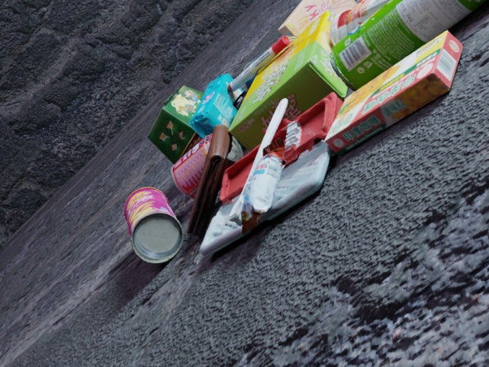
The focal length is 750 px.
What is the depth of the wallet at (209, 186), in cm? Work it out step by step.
Opposite edges: (226, 126), (197, 235)
Physical size across the view: about 14.7 cm
Size in the image = sqrt((226 - 197)^2 + (235 - 126)^2) = 113 px
Depth = focal length * physical size / size in the image = 750 * 14.7 / 113 = 97.6 cm
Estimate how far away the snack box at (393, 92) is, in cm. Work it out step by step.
Opposite edges: (324, 140), (461, 50)
Physical size across the view: about 16.8 cm
Size in the image = sqrt((461 - 324)^2 + (140 - 50)^2) = 164 px
Depth = focal length * physical size / size in the image = 750 * 16.8 / 164 = 76.8 cm
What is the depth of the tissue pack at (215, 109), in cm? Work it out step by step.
Opposite edges: (231, 74), (201, 137)
Physical size across the view: about 11.0 cm
Size in the image = sqrt((231 - 201)^2 + (137 - 74)^2) = 70 px
Depth = focal length * physical size / size in the image = 750 * 11.0 / 70 = 117.9 cm
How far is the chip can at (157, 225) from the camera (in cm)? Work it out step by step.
Opposite edges: (153, 187), (153, 263)
Physical size across the view: about 11.1 cm
Size in the image = 263 - 187 = 76 px
Depth = focal length * physical size / size in the image = 750 * 11.1 / 76 = 109.5 cm
